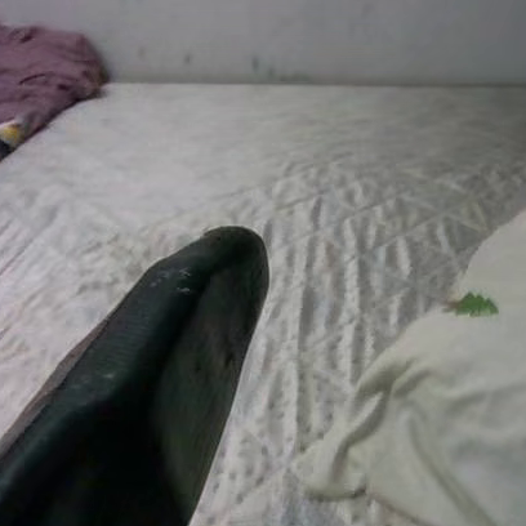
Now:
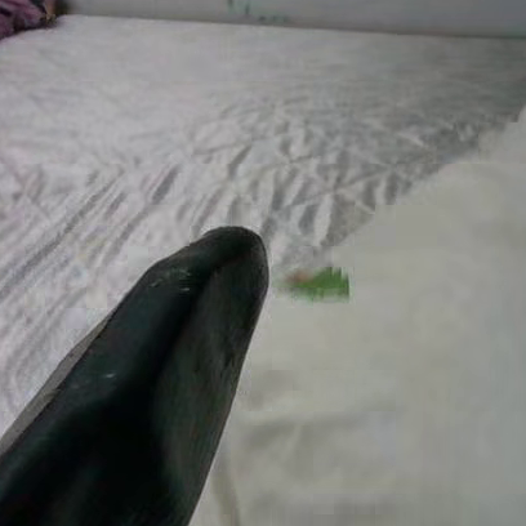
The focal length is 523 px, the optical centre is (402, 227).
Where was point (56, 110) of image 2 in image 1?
[142, 176]
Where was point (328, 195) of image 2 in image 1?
[399, 237]
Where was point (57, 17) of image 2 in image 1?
[101, 86]
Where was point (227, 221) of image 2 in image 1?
[329, 264]
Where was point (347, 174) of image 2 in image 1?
[409, 219]
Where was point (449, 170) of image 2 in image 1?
[523, 218]
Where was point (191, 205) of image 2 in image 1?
[295, 253]
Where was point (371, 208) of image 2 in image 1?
[438, 246]
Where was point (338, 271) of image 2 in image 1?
[479, 294]
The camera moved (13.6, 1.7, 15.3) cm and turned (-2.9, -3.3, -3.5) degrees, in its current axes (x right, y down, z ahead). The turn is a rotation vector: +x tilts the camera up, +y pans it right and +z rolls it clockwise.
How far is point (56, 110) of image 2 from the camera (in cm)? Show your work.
In image 1: (142, 176)
Lens distortion: too large to triangulate
Depth: about 82.8 cm
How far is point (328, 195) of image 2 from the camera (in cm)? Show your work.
In image 1: (399, 237)
Lens distortion: small
Without the rotation = (399, 237) rotated by (2.9, 3.3, 3.5) degrees = (429, 211)
Shift in x = 429 - 328 = 101 px
Pixels from centre = 429 - 402 = 27 px
Depth = (focal length * move right - pixels from centre * move ahead) / shift = (523 * 13.6 - 27 * 15.3) / 101 = (7112.8 - 413.1) / 101 = 6699.7 / 101 = 66.3 cm
